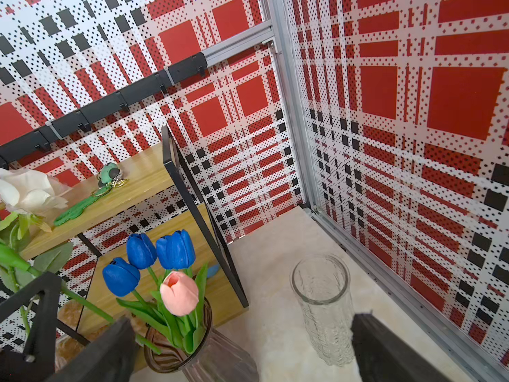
Input: For alignment with the blue bloom at (142, 255), would you move the gripper left or right?
Output: left
Input: How far is the pink tulip in front of your fingers, counting only the direction they point in centimeters?
Output: 9.5 cm
Input: Find the left/right offset of the pink tulip relative to the tips of the gripper. [centimeters]
Output: left 6.0 cm
